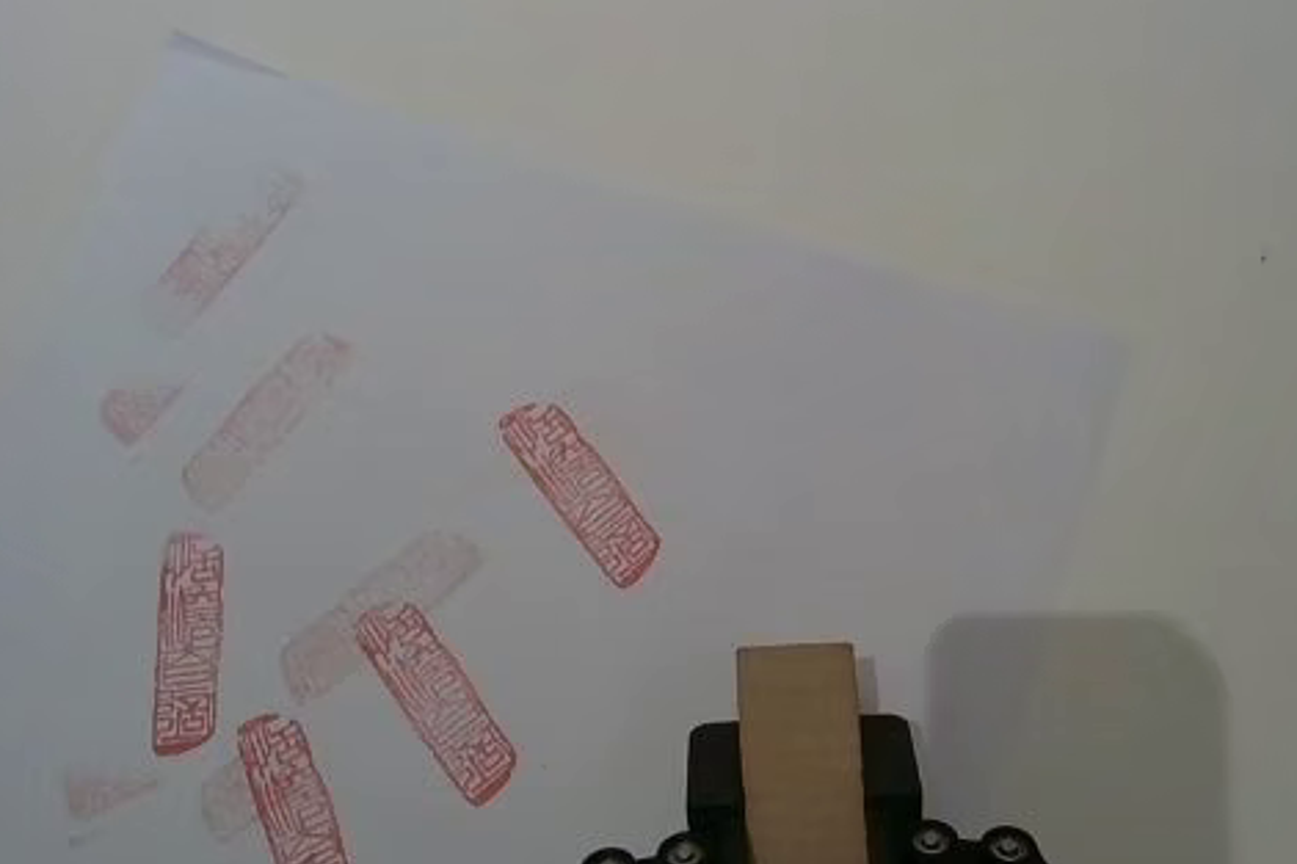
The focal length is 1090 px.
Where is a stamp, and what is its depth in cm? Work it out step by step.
Position in the image: (539, 434)
Edges: (520, 406), (645, 572)
Size in the image = sqrt((645 - 520)^2 + (572 - 406)^2) = 208 px
Actual size ≈ 4.0 cm
Depth = focal length * actual size / size in the image = 1090 * 4.0 / 208 = 21.0 cm
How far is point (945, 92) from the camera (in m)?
0.217
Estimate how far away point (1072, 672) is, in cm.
18.8
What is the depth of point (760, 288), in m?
0.210
